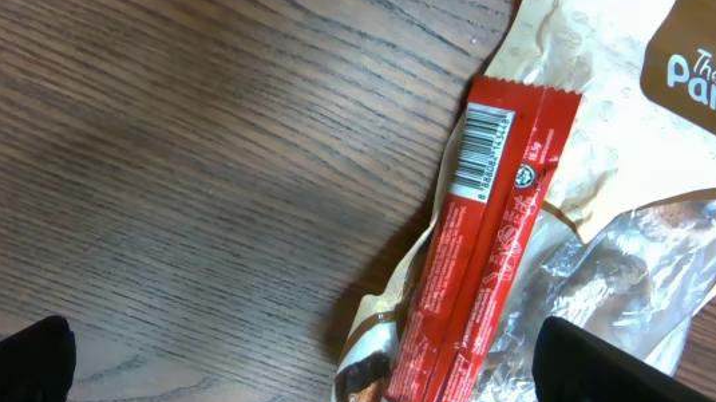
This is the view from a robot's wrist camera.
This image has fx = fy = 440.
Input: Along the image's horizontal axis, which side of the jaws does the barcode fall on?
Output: right
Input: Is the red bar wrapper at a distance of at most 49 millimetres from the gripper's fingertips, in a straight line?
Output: no
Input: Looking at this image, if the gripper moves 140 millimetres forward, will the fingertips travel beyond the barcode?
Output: yes
